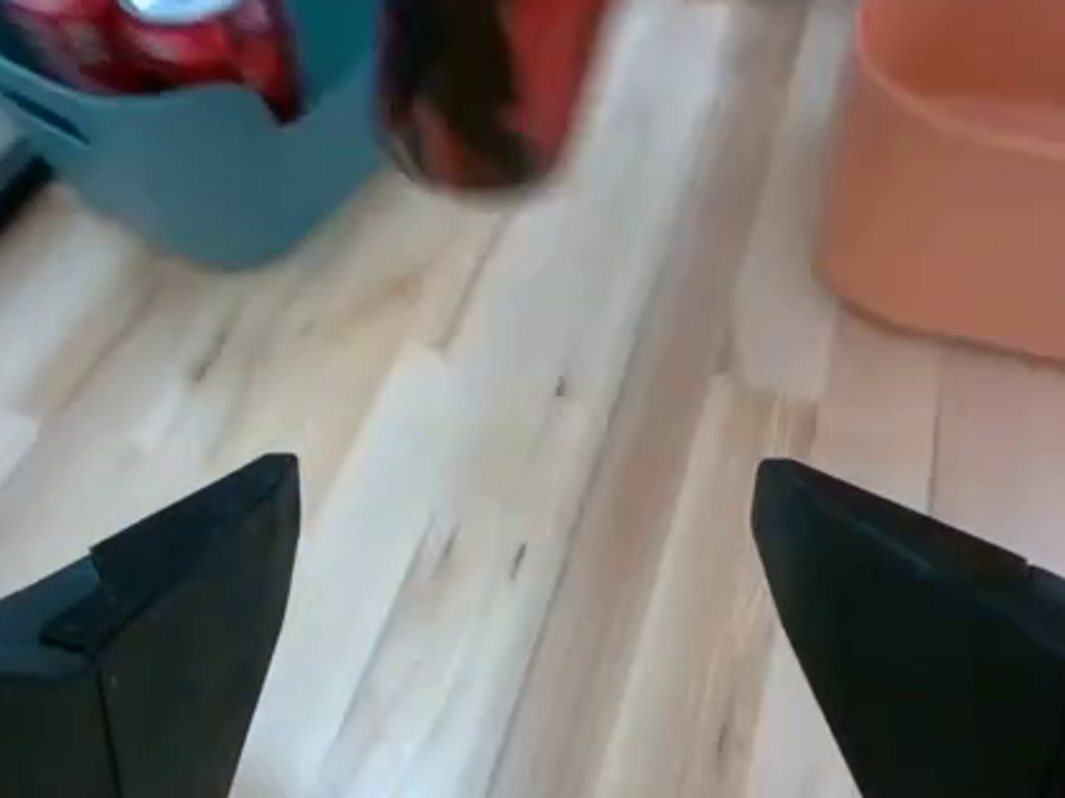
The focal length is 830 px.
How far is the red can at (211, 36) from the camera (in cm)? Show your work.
Real size ~ 5.6 cm
Edges: (141, 65), (271, 13)
Apparent size = sqrt((271 - 141)**2 + (65 - 13)**2) = 140 px
Distance from the camera = focal length * real size / apparent size = 830 * 5.6 / 140 = 33.2 cm
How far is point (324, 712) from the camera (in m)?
0.289
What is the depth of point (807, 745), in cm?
27.1
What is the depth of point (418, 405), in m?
0.356
